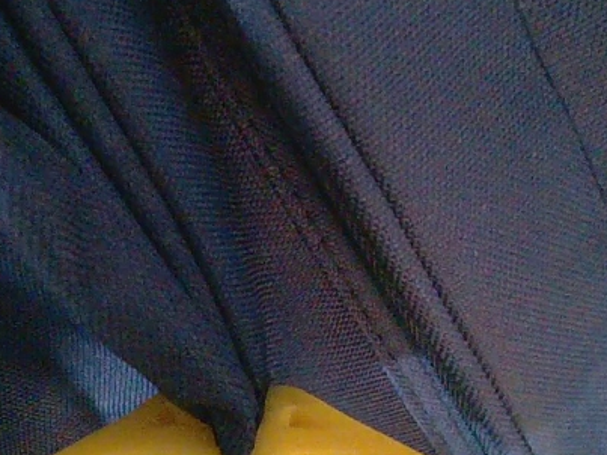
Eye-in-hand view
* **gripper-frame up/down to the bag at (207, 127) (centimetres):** up 4.4
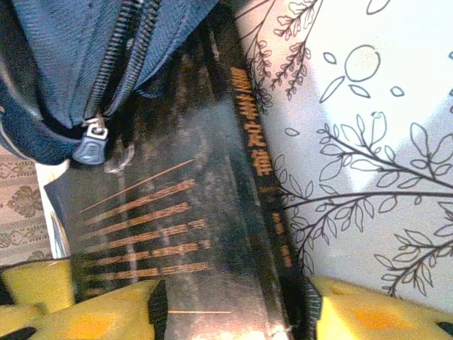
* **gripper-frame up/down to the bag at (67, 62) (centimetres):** up 6.7
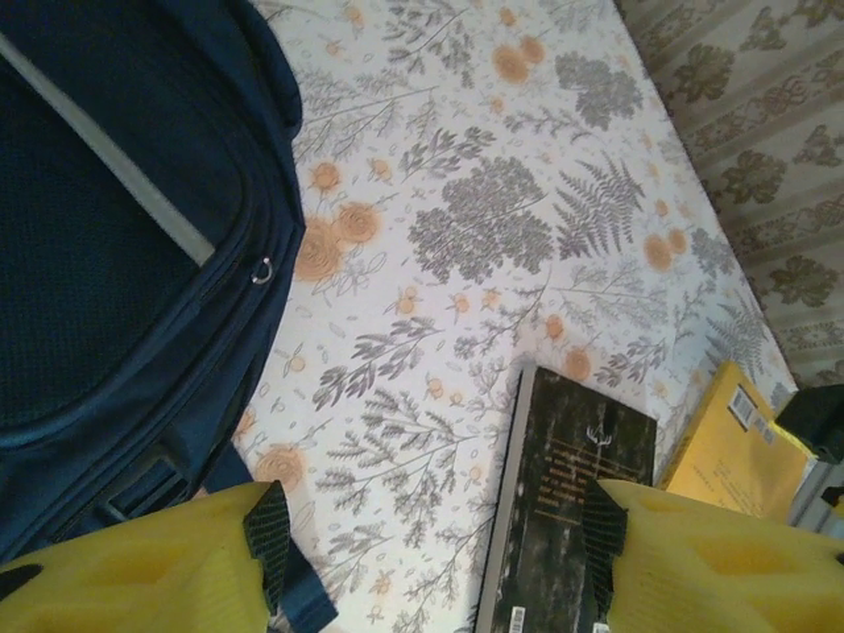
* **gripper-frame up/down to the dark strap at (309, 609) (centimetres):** down 20.3
